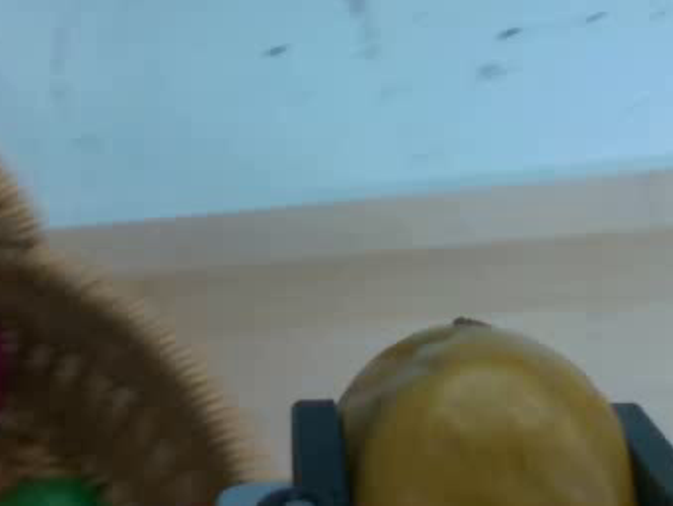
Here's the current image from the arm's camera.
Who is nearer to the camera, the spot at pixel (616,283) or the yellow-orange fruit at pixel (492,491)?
the yellow-orange fruit at pixel (492,491)

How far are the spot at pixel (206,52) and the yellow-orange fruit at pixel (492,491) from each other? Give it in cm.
31.0 cm

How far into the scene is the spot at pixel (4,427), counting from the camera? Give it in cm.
36.7 cm

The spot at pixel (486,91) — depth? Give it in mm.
417 mm

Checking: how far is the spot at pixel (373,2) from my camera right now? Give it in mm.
432 mm

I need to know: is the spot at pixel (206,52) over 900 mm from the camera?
no

